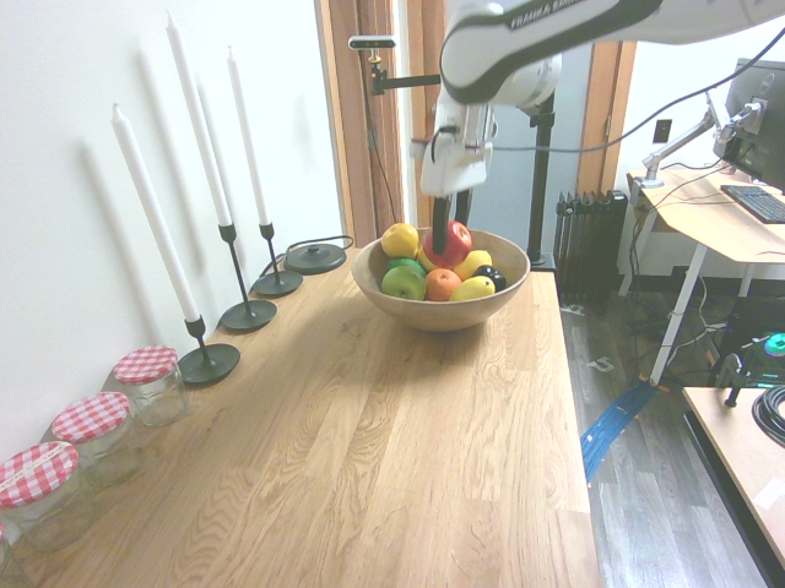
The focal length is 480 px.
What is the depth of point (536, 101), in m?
0.653
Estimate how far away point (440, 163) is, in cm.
66.9
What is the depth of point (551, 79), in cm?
62.5
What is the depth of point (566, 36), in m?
0.494
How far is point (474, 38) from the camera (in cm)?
54.9
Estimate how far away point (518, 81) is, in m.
0.587
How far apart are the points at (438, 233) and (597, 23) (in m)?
0.358
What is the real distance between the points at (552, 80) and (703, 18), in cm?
19.3
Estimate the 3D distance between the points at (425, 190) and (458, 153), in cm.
7.5
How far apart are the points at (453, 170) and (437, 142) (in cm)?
5.4
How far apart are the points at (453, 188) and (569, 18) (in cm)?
27.4
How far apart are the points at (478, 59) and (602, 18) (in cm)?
13.3
